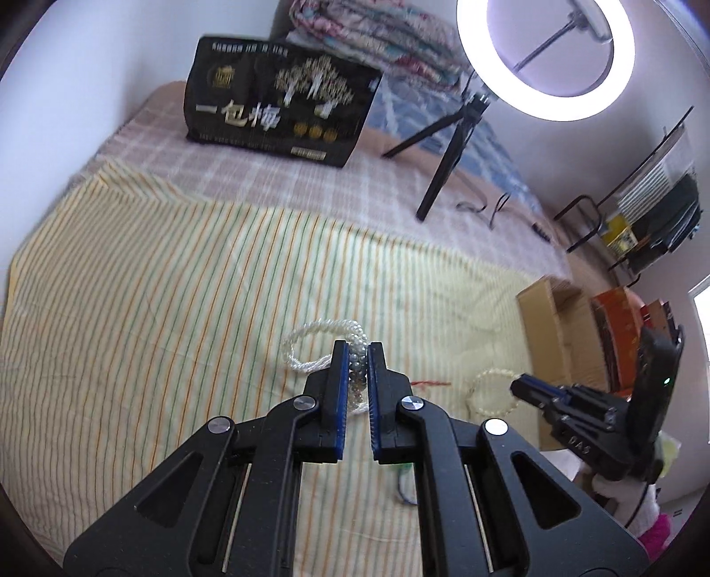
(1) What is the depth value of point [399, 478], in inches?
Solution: Estimated at 7.6 in.
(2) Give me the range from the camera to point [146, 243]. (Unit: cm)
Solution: Around 20.0 cm.
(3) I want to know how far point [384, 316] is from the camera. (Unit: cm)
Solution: About 27.0 cm.
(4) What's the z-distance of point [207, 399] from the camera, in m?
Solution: That's 0.171 m.
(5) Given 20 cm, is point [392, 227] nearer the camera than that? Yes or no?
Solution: no
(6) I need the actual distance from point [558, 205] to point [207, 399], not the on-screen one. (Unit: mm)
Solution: roughly 2560 mm
